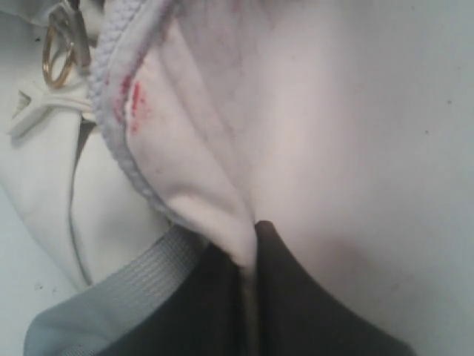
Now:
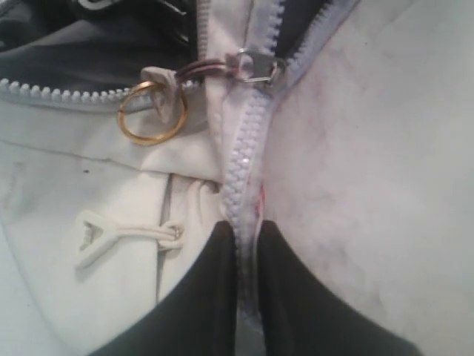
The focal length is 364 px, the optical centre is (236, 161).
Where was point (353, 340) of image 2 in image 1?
on the gripper
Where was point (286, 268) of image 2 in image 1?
on the gripper
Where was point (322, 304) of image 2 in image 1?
on the gripper
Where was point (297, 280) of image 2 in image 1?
on the gripper
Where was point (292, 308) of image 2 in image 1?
on the gripper
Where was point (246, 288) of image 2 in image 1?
on the gripper
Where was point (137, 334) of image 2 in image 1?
on the gripper
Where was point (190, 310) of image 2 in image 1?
on the gripper
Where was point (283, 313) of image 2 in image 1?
on the gripper
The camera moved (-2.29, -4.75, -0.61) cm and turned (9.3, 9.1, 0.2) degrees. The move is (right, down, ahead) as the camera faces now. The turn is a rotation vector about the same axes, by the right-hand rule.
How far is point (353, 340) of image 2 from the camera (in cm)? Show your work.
Match in image 1: it moves with the camera, so can't triangulate
Estimated depth ~ 5.8 cm
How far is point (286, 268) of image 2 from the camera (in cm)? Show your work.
Match in image 1: it moves with the camera, so can't triangulate
Estimated depth ~ 8.7 cm
